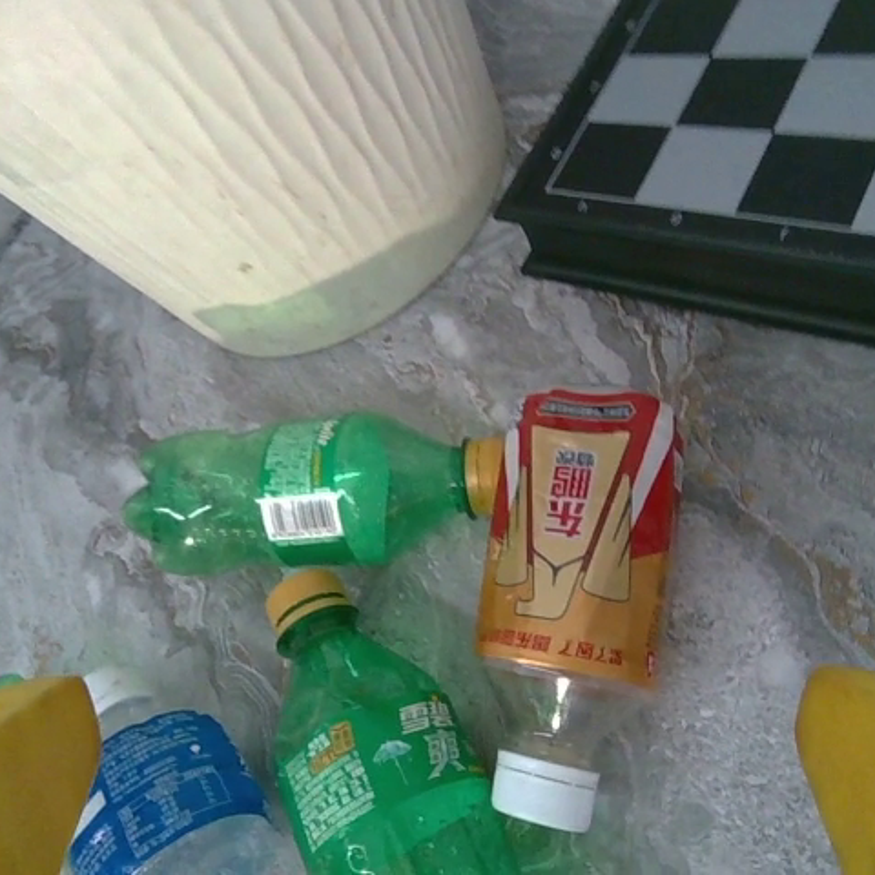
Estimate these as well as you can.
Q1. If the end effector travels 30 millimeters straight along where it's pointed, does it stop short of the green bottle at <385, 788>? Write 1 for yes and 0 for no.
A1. 1

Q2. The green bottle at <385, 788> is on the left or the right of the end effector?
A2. left

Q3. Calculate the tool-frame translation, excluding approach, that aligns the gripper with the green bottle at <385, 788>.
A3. left 17 millimeters; down 102 millimeters

